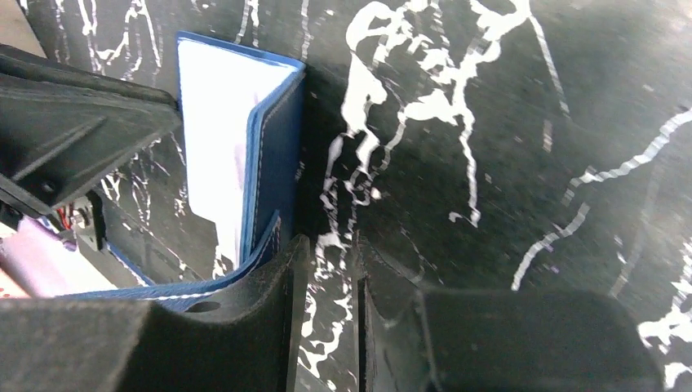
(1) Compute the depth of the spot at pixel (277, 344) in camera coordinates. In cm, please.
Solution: 9 cm.
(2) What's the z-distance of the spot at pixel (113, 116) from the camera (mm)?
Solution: 176 mm.
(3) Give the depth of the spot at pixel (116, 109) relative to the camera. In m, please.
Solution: 0.18 m.
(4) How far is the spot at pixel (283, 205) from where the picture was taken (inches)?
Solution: 6 in.
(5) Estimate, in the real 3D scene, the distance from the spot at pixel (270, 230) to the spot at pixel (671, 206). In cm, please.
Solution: 13 cm.
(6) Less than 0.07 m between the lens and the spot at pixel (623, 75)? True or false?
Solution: False.
